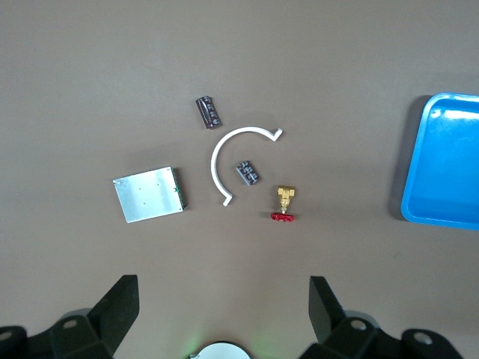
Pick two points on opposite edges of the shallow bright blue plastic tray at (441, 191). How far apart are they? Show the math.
True size ≈ 26.3 cm
Edges: (440, 93), (440, 225)
Size in pixels = 225 - 93 = 132 px
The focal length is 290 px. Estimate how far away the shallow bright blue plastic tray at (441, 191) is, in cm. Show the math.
Distance = focal length × true size / size in pixels = 290 × 26.3 / 132 = 57.8 cm
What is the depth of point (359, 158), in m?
0.612
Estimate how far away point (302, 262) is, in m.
0.667
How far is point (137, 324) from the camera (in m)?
0.723
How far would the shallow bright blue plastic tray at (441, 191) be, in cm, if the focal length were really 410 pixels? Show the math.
Distance = focal length × true size / size in pixels = 410 × 26.3 / 132 = 81.7 cm
